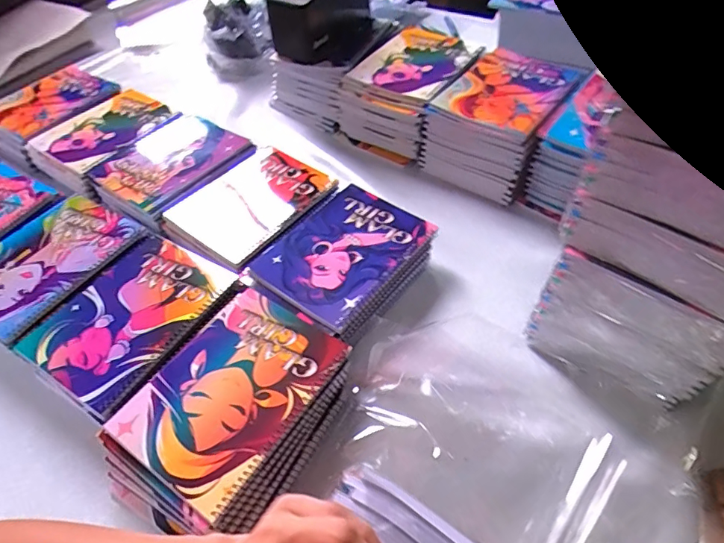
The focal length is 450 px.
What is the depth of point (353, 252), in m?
0.557
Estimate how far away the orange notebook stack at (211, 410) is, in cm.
46.1
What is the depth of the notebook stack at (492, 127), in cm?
70.7
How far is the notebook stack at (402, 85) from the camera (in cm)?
76.7
